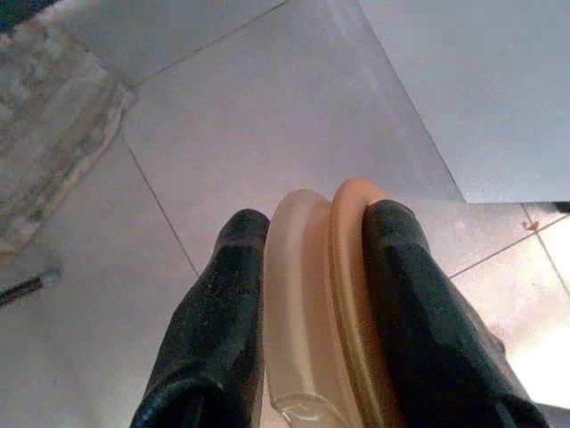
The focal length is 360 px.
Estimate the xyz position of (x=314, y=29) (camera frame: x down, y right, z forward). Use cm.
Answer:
(-34.2, 5.0, 67.5)

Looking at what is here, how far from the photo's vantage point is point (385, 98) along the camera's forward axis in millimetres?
663

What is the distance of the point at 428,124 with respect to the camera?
2.168 ft

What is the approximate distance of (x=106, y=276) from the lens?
0.71 meters

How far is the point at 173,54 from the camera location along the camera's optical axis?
0.69 m

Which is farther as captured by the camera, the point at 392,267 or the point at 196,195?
the point at 196,195

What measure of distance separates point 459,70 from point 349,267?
522 millimetres

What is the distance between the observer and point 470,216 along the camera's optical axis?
2.127 ft

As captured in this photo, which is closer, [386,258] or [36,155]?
[386,258]

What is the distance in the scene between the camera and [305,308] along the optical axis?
0.07 meters

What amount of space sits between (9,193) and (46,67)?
253 mm

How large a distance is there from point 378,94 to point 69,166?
0.60 metres

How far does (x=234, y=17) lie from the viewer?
2.235 feet

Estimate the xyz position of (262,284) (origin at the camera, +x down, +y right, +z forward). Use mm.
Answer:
(14, -5, 73)

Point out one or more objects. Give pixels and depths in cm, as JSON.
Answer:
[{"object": "white door", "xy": [481, 89], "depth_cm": 47.7}, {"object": "tiled floor", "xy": [259, 134], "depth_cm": 67.9}]

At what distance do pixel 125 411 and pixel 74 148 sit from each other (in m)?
0.53

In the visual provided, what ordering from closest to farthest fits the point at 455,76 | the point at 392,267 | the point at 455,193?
the point at 392,267 → the point at 455,76 → the point at 455,193

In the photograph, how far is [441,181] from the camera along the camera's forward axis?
0.65 m
